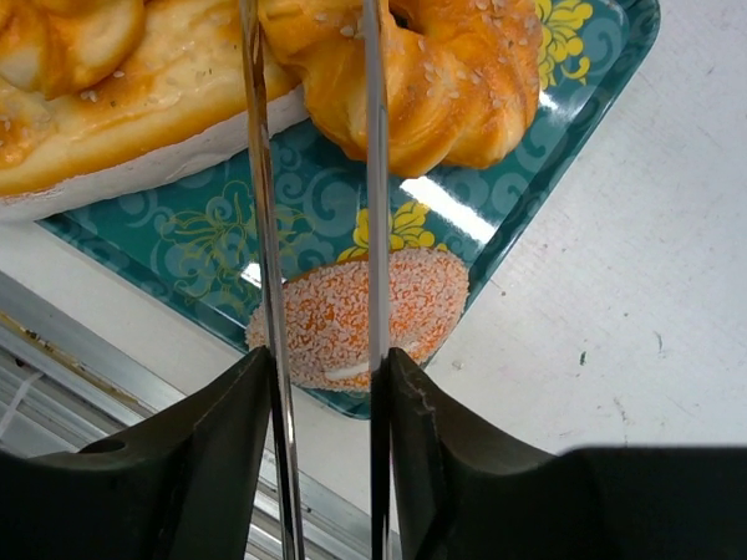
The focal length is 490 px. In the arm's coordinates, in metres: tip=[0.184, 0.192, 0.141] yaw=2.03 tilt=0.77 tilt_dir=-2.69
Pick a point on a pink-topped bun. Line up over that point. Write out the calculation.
Pink-topped bun: at (325, 299)
Going straight down, the gripper lands at: (333, 324)
Gap right in the picture ≈ -0.004 m
Gap up in the picture ≈ 0.011 m
Picture right, in the arm's axes = (cos(yaw), sin(yaw)) = (cos(2.03), sin(2.03)) = (-0.443, 0.896)
Picture up, in the arm's axes = (-sin(yaw), cos(yaw)) = (-0.896, -0.443)
Move = gap right × picture right + gap up × picture up = -0.004 × (-0.443, 0.896) + 0.011 × (-0.896, -0.443) = (-0.008, -0.008) m
Goal = tip + move = (0.184, 0.192) + (-0.008, -0.008) = (0.176, 0.184) m
Length of the move = √((-0.008)² + (-0.008)²) = 0.011 m
Lined up before moving (within 0.02 m)? 0.011 < 0.02, so yes
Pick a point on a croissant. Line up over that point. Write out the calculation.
Croissant: at (461, 65)
Going straight down, the gripper lands at: (333, 324)
Gap right in the picture ≈ 0.051 m
Gap up in the picture ≈ 0.108 m
Picture right, in the arm's axes = (cos(yaw), sin(yaw)) = (cos(2.03), sin(2.03)) = (-0.443, 0.896)
Picture up, in the arm's axes = (-sin(yaw), cos(yaw)) = (-0.896, -0.443)
Move = gap right × picture right + gap up × picture up = 0.051 × (-0.443, 0.896) + 0.108 × (-0.896, -0.443) = (-0.119, -0.002) m
Goal = tip + move = (0.184, 0.192) + (-0.119, -0.002) = (0.065, 0.190) m
Length of the move = √((-0.119)² + (-0.002)²) = 0.119 m
Lined up before moving (within 0.02 m)? 0.119 ≥ 0.02, so no
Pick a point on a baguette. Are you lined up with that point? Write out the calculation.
Baguette: at (31, 158)
Going straight down, the gripper lands at: (333, 324)
Gap right in the picture ≈ -0.131 m
Gap up in the picture ≈ 0.071 m
Picture right, in the arm's axes = (cos(yaw), sin(yaw)) = (cos(2.03), sin(2.03)) = (-0.443, 0.896)
Picture up, in the arm's axes = (-sin(yaw), cos(yaw)) = (-0.896, -0.443)
Move = gap right × picture right + gap up × picture up = -0.131 × (-0.443, 0.896) + 0.071 × (-0.896, -0.443) = (-0.006, -0.149) m
Goal = tip + move = (0.184, 0.192) + (-0.006, -0.149) = (0.178, 0.043) m
Length of the move = √((-0.006)² + (-0.149)²) = 0.149 m
Lined up (within 0.02 m)? 0.149 ≥ 0.02, so no
